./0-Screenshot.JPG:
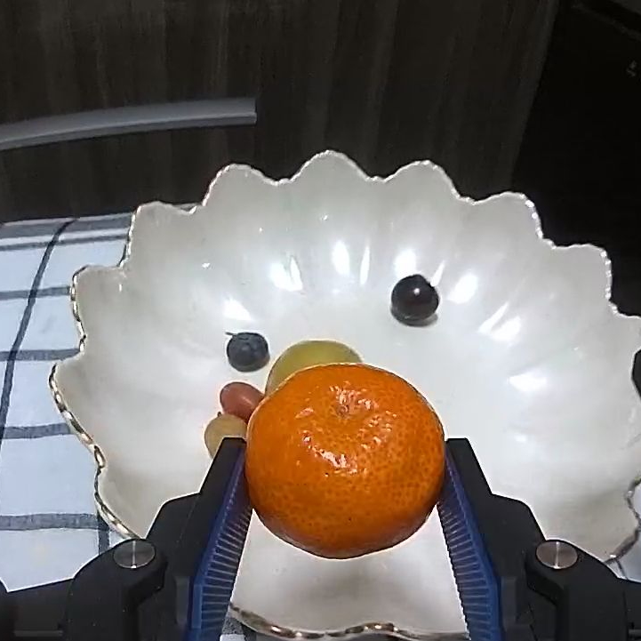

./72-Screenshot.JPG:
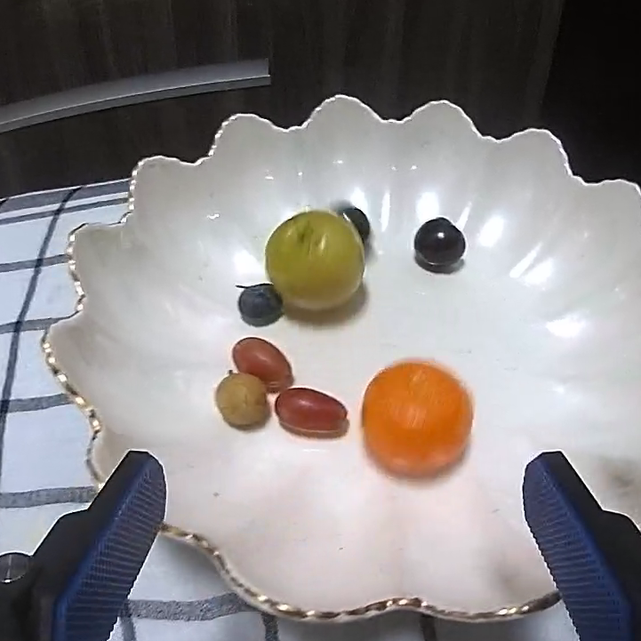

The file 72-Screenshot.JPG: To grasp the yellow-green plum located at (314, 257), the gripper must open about 46 millimetres.
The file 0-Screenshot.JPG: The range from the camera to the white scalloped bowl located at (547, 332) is 296 millimetres.
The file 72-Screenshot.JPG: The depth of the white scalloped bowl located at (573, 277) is 271 millimetres.
